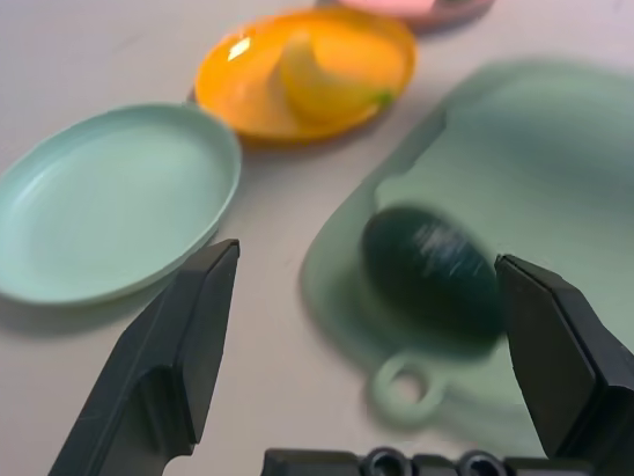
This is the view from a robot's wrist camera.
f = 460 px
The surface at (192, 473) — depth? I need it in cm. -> 24.0 centimeters.
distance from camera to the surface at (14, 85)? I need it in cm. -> 51.1 centimeters.
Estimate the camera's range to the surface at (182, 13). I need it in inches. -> 21.2 inches.
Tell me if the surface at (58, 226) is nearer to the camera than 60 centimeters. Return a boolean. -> True
